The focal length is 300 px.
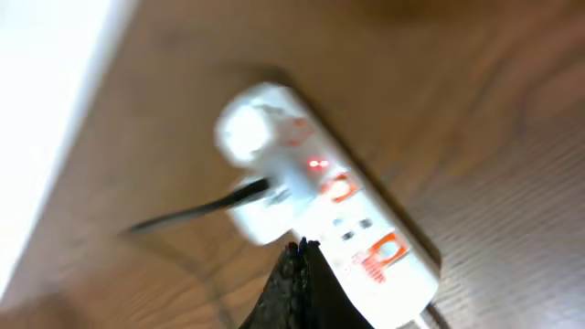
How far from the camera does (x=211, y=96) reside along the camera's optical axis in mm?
299

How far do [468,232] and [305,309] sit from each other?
7.33 inches

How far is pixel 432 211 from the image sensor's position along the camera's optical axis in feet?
0.69

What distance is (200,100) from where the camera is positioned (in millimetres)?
308

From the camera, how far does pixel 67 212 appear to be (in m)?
0.51

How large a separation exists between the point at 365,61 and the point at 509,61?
8.9 cm

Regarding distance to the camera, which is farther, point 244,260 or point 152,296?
point 152,296

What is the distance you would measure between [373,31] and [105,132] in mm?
372

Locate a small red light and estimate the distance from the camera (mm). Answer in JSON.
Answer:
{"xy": [316, 164], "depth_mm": 225}

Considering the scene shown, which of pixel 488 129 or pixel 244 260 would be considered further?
pixel 244 260

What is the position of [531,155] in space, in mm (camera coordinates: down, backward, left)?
(-4, -178, -147)

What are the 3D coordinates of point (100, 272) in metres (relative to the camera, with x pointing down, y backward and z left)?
(0.180, -0.481, 0.310)

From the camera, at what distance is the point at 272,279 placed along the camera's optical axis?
2.90 inches

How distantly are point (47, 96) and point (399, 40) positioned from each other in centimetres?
42.7

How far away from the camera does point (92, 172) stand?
0.44 metres

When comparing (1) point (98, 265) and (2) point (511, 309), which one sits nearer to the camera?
(2) point (511, 309)

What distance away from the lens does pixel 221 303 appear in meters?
0.34

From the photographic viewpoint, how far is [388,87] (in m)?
0.21
